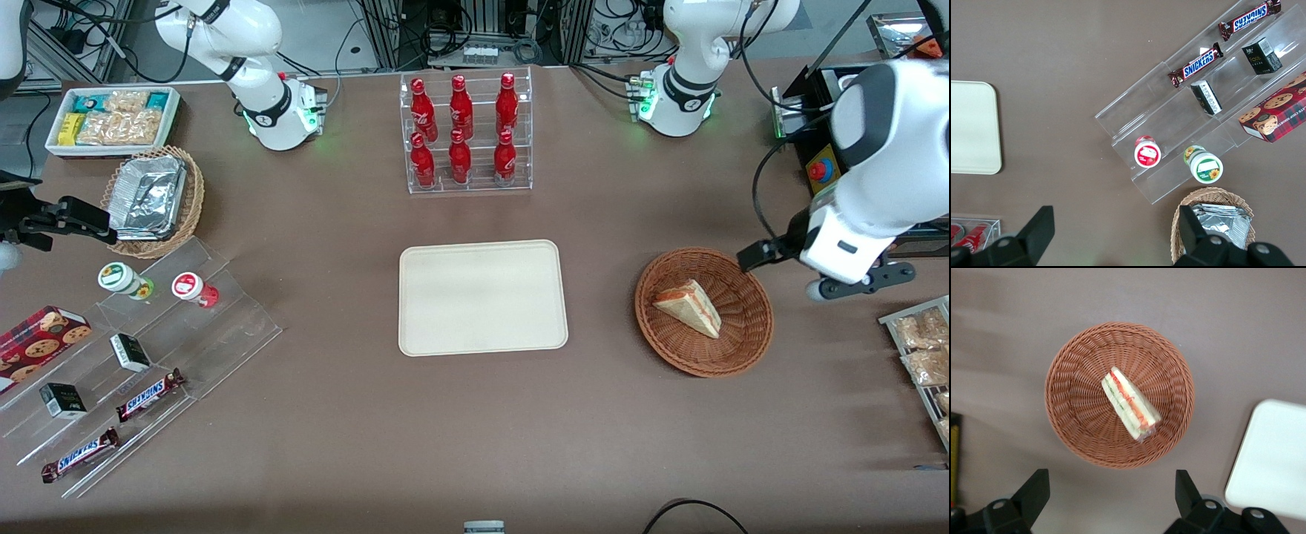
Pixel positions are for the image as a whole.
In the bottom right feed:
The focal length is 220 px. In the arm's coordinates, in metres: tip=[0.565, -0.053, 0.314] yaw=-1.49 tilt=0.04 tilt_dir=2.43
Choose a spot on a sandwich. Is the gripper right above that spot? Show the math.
Sandwich: at (1129, 403)
Where the gripper would land: (1125, 410)
Gap right in the picture ~ 0.006 m
Gap up in the picture ~ 0.011 m
Picture right, in the arm's axes = (cos(yaw), sin(yaw)) = (cos(-1.49), sin(-1.49)) = (0.081, -0.997)
Picture up, in the arm's axes = (-sin(yaw), cos(yaw)) = (0.997, 0.081)
Move = gap right * picture right + gap up * picture up = 0.006 * (0.081, -0.997) + 0.011 * (0.997, 0.081) = (0.011, -0.005) m
New position = tip + move = (0.565, -0.053) + (0.011, -0.005) = (0.576, -0.058) m
Distance to move = sqrt(0.011**2 + (-0.005)**2) = 0.012 m
Lined up (within 0.02 m)? 0.012 < 0.02, so yes
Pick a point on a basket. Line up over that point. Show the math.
Basket: at (1073, 434)
Where the gripper would land: (1125, 410)
Gap right in the picture ~ -0.116 m
Gap up in the picture ~ -0.072 m
Picture right, in the arm's axes = (cos(yaw), sin(yaw)) = (cos(-1.49), sin(-1.49)) = (0.081, -0.997)
Picture up, in the arm's axes = (-sin(yaw), cos(yaw)) = (0.997, 0.081)
Move = gap right * picture right + gap up * picture up = -0.116 * (0.081, -0.997) + (-0.072) * (0.997, 0.081) = (-0.081, 0.110) m
New position = tip + move = (0.565, -0.053) + (-0.081, 0.110) = (0.484, 0.057) m
Distance to move = sqrt((-0.081)**2 + 0.110**2) = 0.137 m
Lined up before moving (within 0.02 m)? 0.137 >= 0.02, so no
